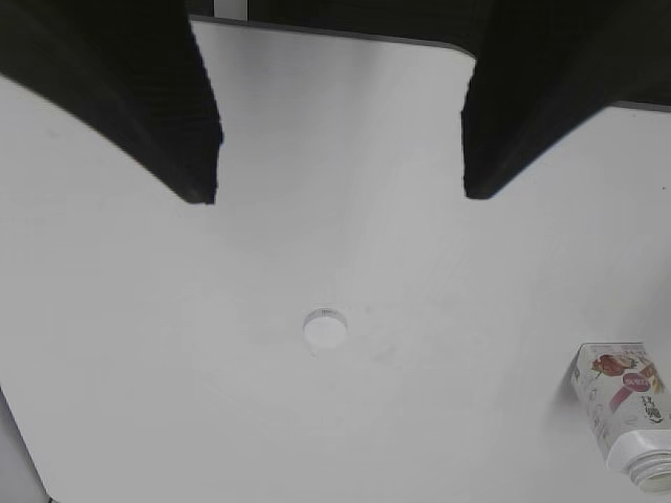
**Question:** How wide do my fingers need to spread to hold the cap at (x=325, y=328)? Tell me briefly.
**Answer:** The true width of the cap at (x=325, y=328) is 4.0 cm.

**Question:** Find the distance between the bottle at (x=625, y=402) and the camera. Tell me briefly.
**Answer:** From where the picture was taken, the bottle at (x=625, y=402) is about 40.0 cm away.

